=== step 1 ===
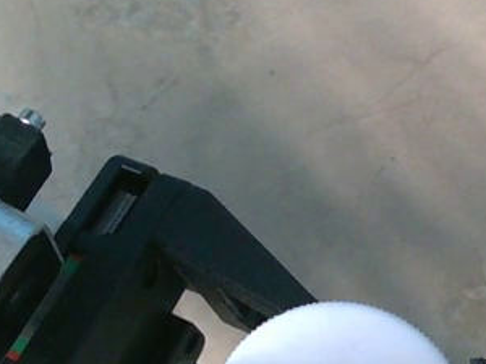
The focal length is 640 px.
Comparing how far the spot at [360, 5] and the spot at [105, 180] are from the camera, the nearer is the spot at [105, 180].
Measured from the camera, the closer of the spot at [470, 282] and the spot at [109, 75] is the spot at [470, 282].
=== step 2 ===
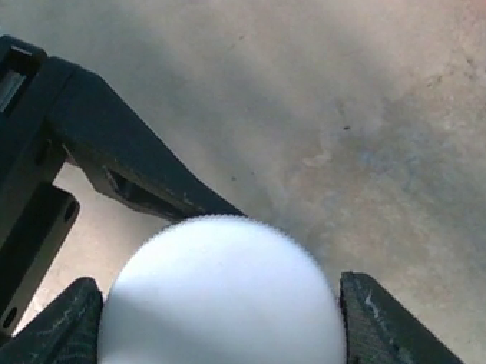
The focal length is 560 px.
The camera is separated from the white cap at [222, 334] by 88 millimetres.
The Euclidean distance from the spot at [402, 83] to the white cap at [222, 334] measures 258 millimetres.
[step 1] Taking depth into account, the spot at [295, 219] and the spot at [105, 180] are 164 millimetres apart.
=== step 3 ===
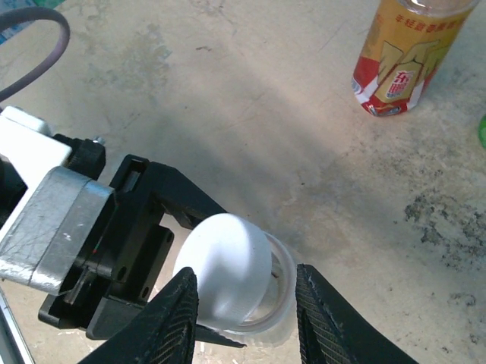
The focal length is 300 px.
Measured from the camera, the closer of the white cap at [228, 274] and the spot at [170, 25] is the white cap at [228, 274].
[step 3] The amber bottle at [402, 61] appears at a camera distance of 254 millimetres.
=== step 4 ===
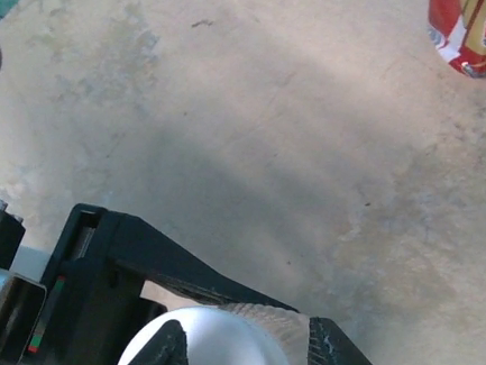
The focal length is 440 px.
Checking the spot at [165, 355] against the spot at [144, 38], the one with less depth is the spot at [165, 355].
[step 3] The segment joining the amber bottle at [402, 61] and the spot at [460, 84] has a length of 142 millimetres.
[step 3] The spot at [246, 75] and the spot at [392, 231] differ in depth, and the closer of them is the spot at [392, 231].
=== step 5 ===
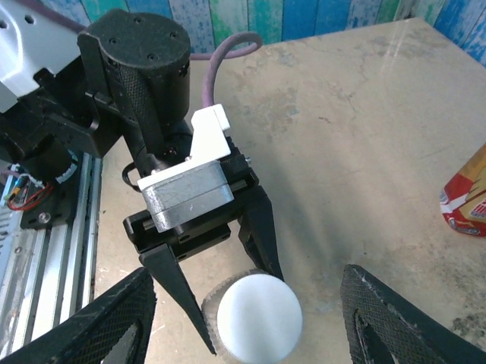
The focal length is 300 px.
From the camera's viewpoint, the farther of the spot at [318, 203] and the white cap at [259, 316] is the spot at [318, 203].
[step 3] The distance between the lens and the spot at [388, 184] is 312 millimetres.
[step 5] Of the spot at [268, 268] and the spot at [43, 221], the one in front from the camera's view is the spot at [268, 268].
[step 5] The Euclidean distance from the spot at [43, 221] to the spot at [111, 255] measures 117 millimetres.
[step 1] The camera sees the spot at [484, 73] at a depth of 339 millimetres.
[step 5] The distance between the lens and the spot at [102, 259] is 375 millimetres.
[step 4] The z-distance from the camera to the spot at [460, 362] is 252 millimetres.
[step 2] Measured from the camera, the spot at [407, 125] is 311 millimetres away.
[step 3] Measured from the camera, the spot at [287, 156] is 338 millimetres away.
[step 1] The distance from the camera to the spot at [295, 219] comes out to 337 millimetres.
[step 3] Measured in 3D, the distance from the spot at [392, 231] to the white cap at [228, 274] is 249 millimetres.
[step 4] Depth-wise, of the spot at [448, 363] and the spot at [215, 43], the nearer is the spot at [448, 363].
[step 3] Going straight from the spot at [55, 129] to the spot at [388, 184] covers 419 millimetres.
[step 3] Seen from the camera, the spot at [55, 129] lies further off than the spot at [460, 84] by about 54 millimetres.
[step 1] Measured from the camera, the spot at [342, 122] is 354 millimetres away.
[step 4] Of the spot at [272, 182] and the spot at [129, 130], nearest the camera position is the spot at [272, 182].
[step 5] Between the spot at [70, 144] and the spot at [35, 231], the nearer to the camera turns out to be the spot at [70, 144].
